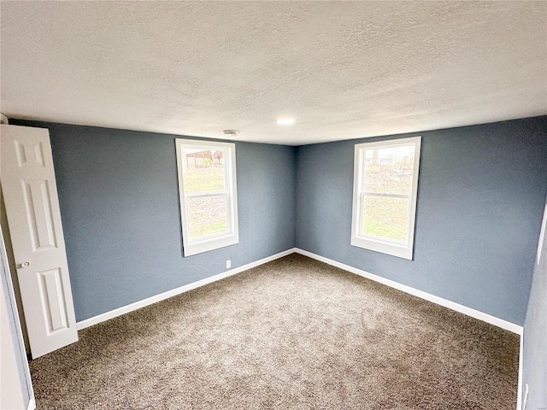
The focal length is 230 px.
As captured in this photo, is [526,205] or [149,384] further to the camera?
[526,205]

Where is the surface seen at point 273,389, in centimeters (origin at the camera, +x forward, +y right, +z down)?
(182, 0, 144)

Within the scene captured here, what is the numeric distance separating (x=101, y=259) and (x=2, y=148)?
131 cm

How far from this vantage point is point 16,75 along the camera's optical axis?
1.12m

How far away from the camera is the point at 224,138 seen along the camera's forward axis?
349 cm

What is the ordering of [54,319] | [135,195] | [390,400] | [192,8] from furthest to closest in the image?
[135,195] > [54,319] > [390,400] > [192,8]

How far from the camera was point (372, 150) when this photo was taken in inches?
137

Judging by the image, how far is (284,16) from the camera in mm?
720

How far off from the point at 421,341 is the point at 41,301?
364 cm

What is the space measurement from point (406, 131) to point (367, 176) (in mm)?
834

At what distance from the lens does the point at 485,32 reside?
80cm

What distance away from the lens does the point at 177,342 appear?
2334 mm

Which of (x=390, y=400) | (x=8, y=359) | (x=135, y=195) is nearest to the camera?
(x=8, y=359)

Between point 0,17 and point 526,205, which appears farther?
point 526,205

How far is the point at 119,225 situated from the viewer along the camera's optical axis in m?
2.68

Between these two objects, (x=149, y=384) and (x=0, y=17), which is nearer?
(x=0, y=17)

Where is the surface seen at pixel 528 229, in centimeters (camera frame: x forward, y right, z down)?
(227, 249, 24)

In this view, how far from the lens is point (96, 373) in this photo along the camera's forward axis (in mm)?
1965

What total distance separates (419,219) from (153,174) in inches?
136

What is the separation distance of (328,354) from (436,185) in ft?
7.54

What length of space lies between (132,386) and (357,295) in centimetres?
263

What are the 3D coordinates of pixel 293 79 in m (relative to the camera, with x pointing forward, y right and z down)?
(1.22, 0.11, -0.66)

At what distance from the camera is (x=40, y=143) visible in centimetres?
204
